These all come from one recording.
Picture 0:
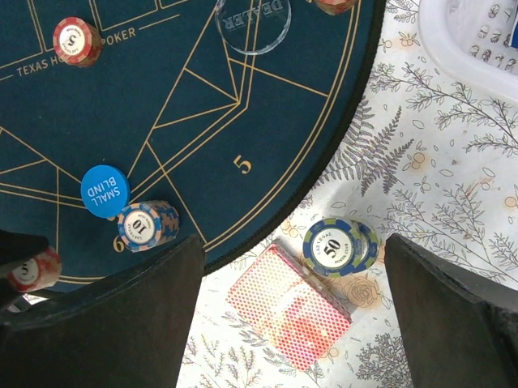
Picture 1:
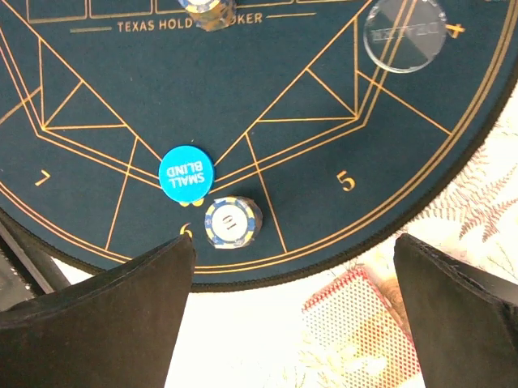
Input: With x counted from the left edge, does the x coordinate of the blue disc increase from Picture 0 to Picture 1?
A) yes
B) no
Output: A)
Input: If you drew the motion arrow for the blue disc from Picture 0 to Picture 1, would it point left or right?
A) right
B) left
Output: A)
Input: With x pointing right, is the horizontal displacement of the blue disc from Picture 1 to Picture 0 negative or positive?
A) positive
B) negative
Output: B)
